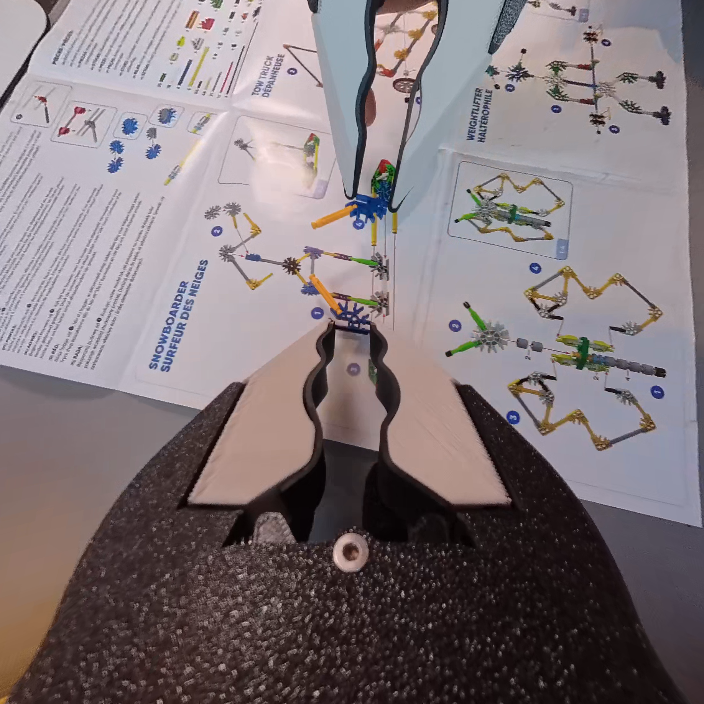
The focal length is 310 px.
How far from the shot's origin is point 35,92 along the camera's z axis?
20.9cm

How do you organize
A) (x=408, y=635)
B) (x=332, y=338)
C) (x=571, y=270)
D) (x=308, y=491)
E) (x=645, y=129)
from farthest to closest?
(x=645, y=129) → (x=571, y=270) → (x=332, y=338) → (x=308, y=491) → (x=408, y=635)

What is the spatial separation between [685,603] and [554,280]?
161 mm

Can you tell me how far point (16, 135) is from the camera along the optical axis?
7.91 inches

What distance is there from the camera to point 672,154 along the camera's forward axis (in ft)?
0.638

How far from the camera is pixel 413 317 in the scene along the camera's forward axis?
0.169 meters

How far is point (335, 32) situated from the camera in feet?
0.396

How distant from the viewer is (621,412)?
154 mm

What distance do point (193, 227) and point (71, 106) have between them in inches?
4.95

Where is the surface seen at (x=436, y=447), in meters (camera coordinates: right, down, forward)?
(0.021, 0.024, 0.075)

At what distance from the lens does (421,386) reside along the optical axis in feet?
0.313

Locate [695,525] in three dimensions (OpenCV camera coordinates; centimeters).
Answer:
(16.1, 8.2, 14.0)

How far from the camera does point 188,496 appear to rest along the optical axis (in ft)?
0.212

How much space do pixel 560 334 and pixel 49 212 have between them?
0.300 metres

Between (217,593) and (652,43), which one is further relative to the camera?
(652,43)

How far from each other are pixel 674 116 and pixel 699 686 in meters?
0.312

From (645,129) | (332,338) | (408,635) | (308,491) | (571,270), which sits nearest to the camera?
(408,635)

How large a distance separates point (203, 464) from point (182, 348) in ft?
0.367

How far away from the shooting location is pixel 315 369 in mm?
102

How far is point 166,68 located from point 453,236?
225 mm

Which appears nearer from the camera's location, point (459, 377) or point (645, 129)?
point (459, 377)

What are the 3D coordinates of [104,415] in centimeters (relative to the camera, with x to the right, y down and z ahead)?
(-12.3, 3.2, 15.6)

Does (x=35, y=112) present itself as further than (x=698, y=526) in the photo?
Yes
